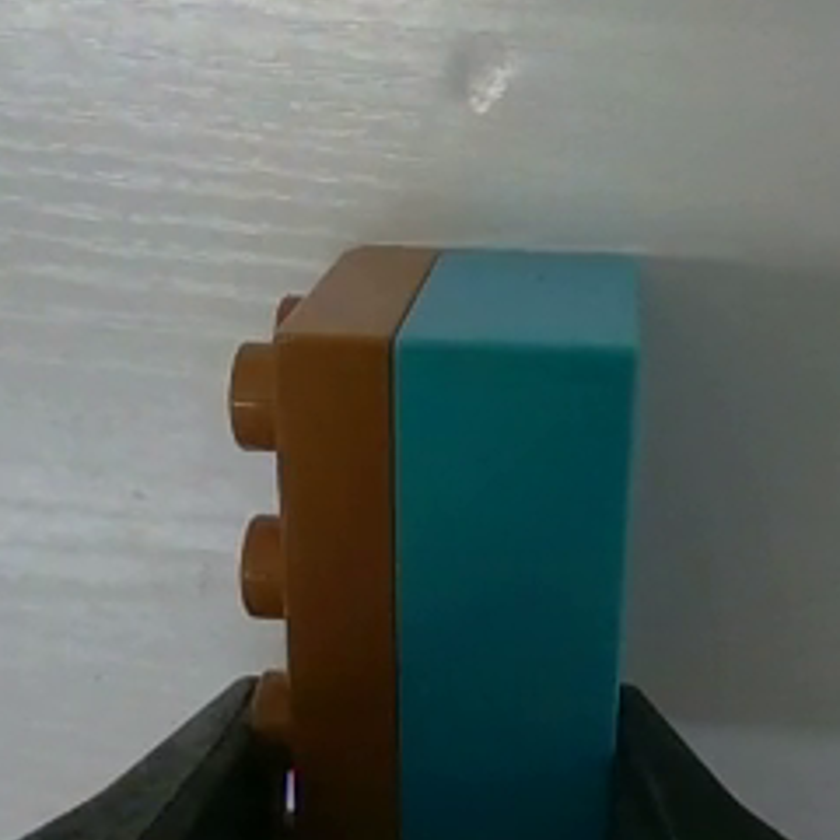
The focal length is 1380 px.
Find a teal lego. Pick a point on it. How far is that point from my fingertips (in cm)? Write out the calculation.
Where the fingertips would meet: pixel (434, 717), depth ≈ 14.9 cm
Teal lego: pixel (516, 341), depth ≈ 10.4 cm
Ahead = object depth - fingertip depth = 10.4 - 14.9 = -4.5 cm
Right of the fingertips ≈ 0.8 cm
Down from the fingertips ≈ -3.4 cm
Straight-line distance = sqrt(ahead^2 + right^2 + down^2) = sqrt((-4.5)^2 + 0.8^2 + (-3.4)^2) = 5.7 cm
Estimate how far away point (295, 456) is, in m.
0.109
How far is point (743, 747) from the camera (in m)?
0.154
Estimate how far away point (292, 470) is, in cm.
11.0
